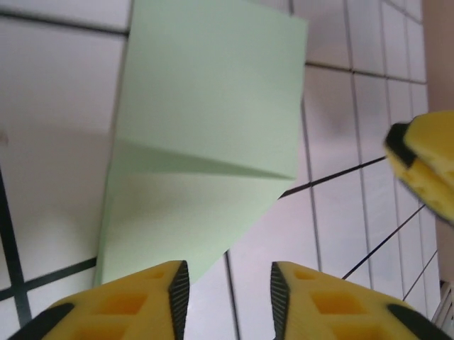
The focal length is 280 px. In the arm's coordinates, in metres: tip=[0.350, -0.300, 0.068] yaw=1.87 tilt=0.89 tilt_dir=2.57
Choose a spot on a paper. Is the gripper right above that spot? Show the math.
Paper: pixel (206, 128)
Spot straight below the gripper: (147, 247)
Error right in the image ≈ 0.034 m
Error up in the image ≈ 0.064 m
Image right, in the arm's axes = (cos(yaw), sin(yaw)) = (cos(1.87), sin(1.87)) = (-0.295, 0.956)
Image up, in the arm's axes = (-sin(yaw), cos(yaw)) = (-0.956, -0.295)
Move = error right × image right + error up × image up = 0.034 × (-0.295, 0.956) + 0.064 × (-0.956, -0.295) = (-0.071, 0.014) m
Goal = tip + move = (0.350, -0.300) + (-0.071, 0.014) = (0.279, -0.286) m
Distance to move = √((-0.071)² + 0.014²) = 0.072 m
Lined up (within 0.02 m)? 0.072 ≥ 0.02, so no
